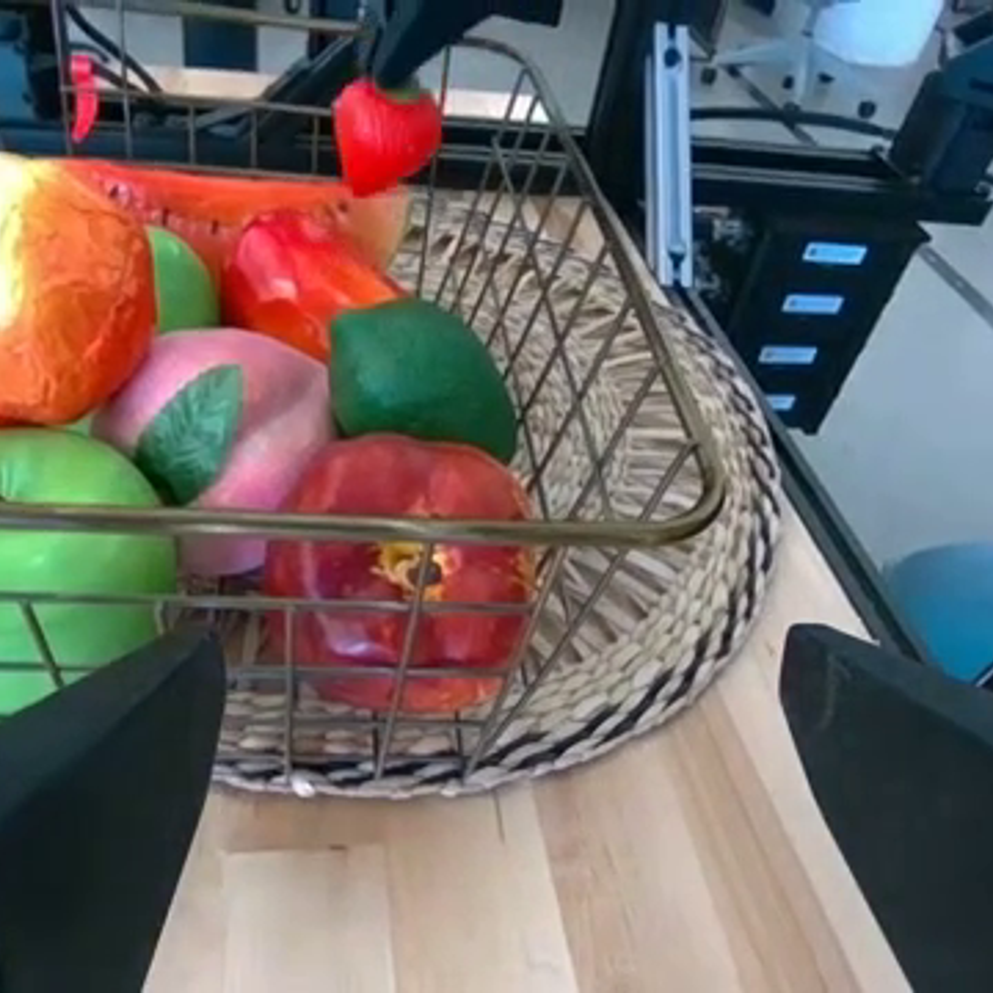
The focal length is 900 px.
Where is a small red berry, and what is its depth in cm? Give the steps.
Location: (384, 125)
Endpoints: (335, 136), (439, 136)
Apparent span = 439 − 335 = 104 px
Real span ≈ 3.8 cm
Depth = focal length × real span ÷ apparent span = 900 × 3.8 ÷ 104 = 32.9 cm
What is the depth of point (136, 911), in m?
0.083
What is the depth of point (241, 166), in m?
0.531
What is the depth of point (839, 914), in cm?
24.6
